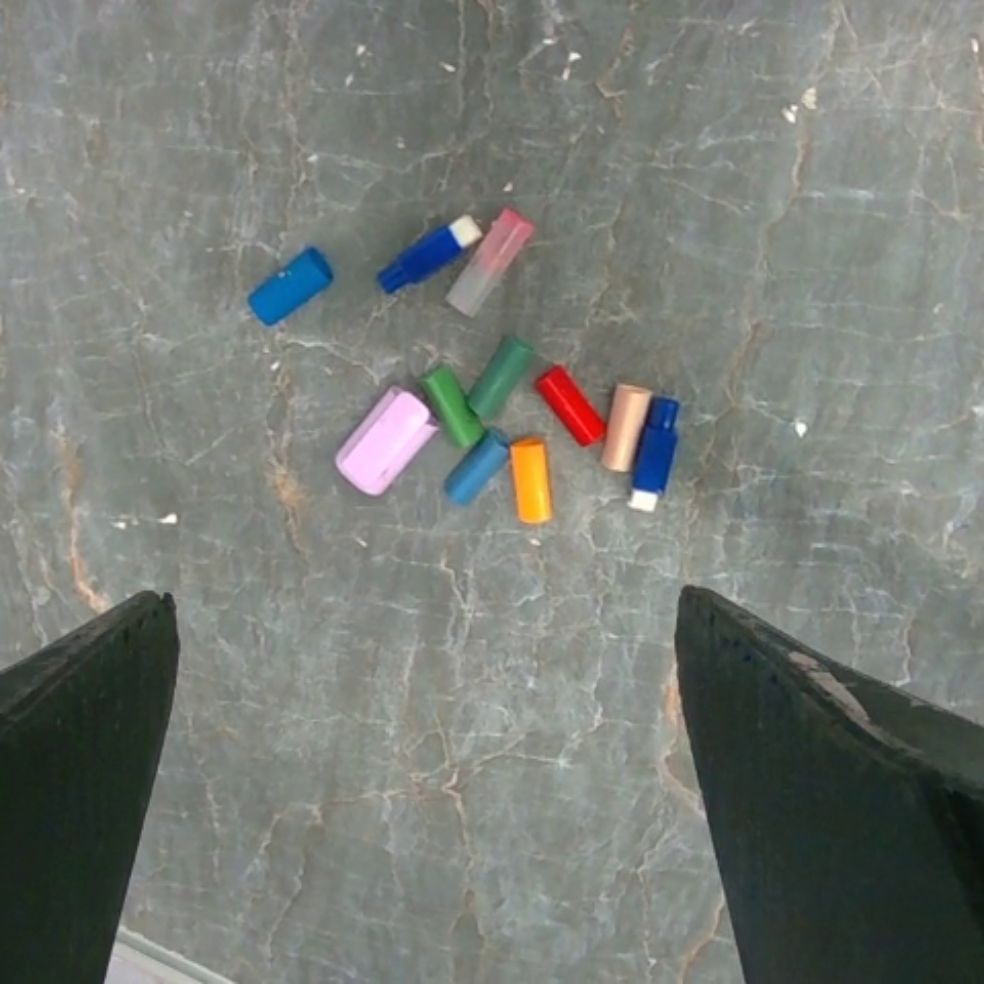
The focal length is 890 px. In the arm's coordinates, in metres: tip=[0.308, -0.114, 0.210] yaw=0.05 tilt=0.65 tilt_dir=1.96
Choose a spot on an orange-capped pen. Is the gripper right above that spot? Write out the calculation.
Orange-capped pen: pixel (525, 449)
Spot straight below the gripper: (552, 407)
Gap right in the image: about -0.009 m
Gap up in the image: about -0.016 m
Image right, in the arm's axes = (cos(yaw), sin(yaw)) = (cos(0.05), sin(0.05)) = (0.999, 0.050)
Image up, in the arm's axes = (-sin(yaw), cos(yaw)) = (-0.050, 0.999)
Move = gap right * image right + gap up * image up = -0.009 * (0.999, 0.050) + (-0.016) * (-0.050, 0.999) = (-0.008, -0.016) m
Goal = tip + move = (0.308, -0.114) + (-0.008, -0.016) = (0.300, -0.130) m
Distance to move = sqrt((-0.008)^2 + (-0.016)^2) = 0.018 m
Lined up (within 0.02 m)? 0.018 < 0.02, so yes
